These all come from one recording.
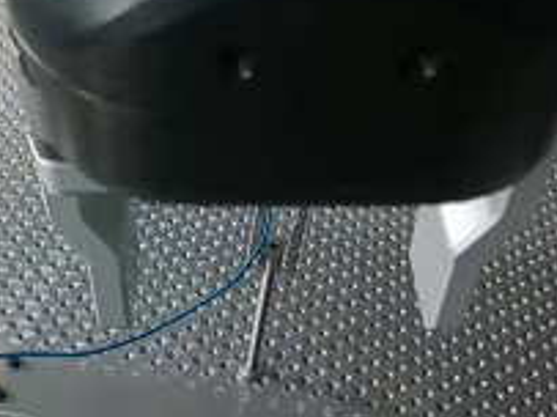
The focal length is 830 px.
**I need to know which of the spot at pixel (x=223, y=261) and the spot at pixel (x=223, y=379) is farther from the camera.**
the spot at pixel (x=223, y=261)

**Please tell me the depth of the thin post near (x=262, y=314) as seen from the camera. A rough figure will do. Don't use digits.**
fifty-six centimetres

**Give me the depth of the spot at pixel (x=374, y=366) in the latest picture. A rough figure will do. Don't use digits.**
sixty-three centimetres

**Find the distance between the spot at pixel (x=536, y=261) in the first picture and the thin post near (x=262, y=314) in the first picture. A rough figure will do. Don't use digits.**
thirty centimetres

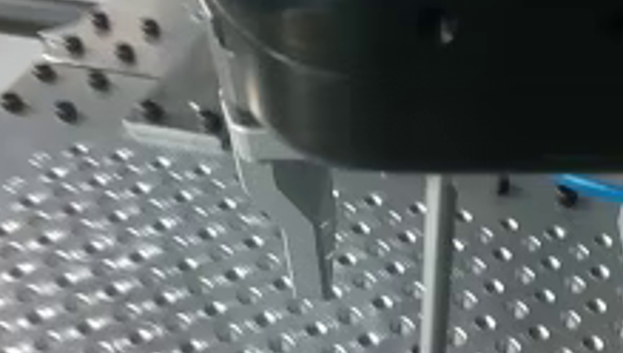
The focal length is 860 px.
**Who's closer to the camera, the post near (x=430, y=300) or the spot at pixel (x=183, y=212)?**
the post near (x=430, y=300)

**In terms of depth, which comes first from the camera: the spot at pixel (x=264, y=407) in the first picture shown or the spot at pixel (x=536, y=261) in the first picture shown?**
the spot at pixel (x=264, y=407) in the first picture shown

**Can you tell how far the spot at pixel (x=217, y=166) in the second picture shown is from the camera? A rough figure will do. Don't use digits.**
forty centimetres

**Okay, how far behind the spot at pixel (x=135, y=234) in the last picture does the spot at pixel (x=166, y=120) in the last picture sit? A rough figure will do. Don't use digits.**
six centimetres

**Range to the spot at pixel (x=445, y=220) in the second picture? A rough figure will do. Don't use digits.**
twenty-two centimetres

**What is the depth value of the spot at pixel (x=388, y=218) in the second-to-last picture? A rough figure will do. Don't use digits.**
seventy-seven centimetres

